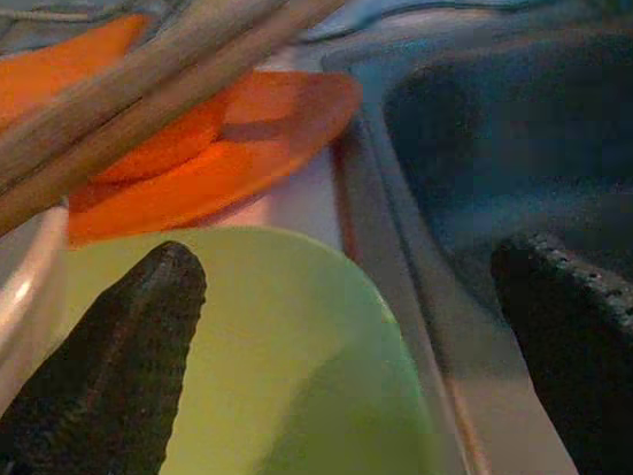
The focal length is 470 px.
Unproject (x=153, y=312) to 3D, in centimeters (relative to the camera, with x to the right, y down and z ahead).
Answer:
(-2.7, 1.2, 7.5)

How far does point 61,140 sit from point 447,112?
0.325 m

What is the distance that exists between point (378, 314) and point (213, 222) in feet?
0.337

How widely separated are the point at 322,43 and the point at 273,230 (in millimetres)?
307

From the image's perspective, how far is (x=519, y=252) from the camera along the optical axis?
8.8cm

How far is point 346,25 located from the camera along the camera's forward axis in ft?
1.383

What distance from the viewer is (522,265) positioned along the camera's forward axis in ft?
0.287

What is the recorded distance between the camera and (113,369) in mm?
63

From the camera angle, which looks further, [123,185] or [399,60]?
[399,60]

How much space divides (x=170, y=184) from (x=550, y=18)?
343 mm

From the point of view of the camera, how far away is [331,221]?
19.1 centimetres

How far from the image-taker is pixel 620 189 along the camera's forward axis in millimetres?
416

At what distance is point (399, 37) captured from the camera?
39.7 centimetres

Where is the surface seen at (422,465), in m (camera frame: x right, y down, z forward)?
(0.021, 0.045, 0.093)

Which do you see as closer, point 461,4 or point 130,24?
point 130,24

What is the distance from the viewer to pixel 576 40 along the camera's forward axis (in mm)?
355

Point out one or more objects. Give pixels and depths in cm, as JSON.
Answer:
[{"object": "chopsticks", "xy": [146, 83], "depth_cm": 8.6}]

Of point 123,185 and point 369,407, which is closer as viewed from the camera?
point 369,407
